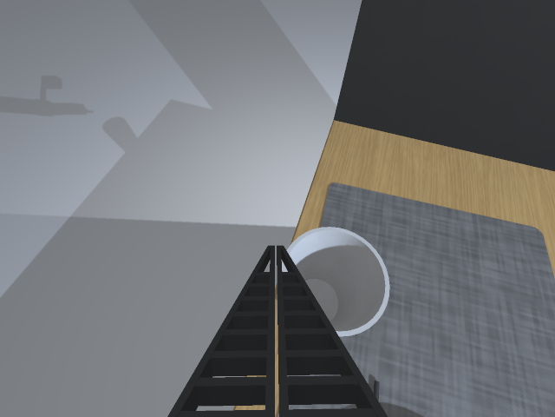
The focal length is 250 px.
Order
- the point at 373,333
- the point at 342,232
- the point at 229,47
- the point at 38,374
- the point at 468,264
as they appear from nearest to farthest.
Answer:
the point at 342,232 → the point at 373,333 → the point at 468,264 → the point at 38,374 → the point at 229,47

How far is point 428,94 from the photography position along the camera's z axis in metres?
0.475

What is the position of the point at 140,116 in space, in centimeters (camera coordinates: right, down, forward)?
(-82.4, -55.2, 151.6)

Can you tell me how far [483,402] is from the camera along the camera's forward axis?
22.7 cm

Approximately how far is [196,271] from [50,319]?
55.7 cm

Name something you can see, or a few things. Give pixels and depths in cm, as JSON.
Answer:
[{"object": "cup", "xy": [342, 277], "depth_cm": 24.3}]

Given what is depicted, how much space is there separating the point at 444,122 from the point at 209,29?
85.01 inches

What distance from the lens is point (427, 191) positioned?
0.342 metres

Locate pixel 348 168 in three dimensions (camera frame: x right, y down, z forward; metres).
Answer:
(0.102, -0.058, 0.362)

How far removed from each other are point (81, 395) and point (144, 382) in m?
0.205

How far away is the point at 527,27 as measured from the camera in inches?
14.01

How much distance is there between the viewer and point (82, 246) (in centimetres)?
110.4

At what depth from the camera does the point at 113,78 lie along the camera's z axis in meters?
1.705

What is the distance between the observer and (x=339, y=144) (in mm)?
385

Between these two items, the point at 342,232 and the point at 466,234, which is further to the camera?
the point at 466,234

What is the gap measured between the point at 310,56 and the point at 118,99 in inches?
52.72

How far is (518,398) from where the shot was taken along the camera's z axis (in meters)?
0.228

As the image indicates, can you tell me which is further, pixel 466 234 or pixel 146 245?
pixel 146 245
